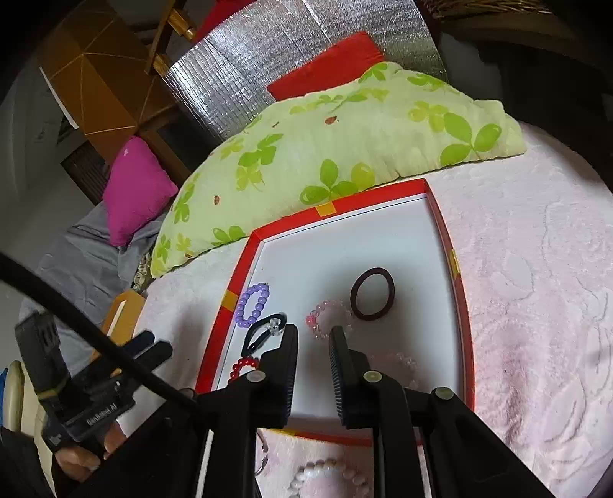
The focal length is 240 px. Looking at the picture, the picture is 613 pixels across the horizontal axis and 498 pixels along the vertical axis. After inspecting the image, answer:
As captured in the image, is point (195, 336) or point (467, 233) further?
point (195, 336)

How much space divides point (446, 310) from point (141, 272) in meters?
0.783

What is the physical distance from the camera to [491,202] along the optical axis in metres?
0.213

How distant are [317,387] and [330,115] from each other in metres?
0.365

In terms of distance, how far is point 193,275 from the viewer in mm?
470

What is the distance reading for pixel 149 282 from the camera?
0.621 m

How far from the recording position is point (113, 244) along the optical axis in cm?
69.8

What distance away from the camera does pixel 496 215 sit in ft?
0.657

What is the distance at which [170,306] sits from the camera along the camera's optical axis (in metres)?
0.445

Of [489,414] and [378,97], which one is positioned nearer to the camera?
[489,414]

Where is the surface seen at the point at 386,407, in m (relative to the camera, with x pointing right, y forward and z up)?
(0.024, 0.062, -0.043)

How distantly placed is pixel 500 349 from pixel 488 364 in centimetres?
1.6

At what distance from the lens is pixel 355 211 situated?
0.302 metres

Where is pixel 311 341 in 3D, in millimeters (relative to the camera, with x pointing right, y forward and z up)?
(1, 224, -70)

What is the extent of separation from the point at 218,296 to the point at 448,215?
354 mm

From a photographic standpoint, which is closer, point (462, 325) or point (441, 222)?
point (462, 325)

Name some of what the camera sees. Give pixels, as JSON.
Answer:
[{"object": "white bead bracelet", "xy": [330, 479]}]

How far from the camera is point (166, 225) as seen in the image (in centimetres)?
54.5
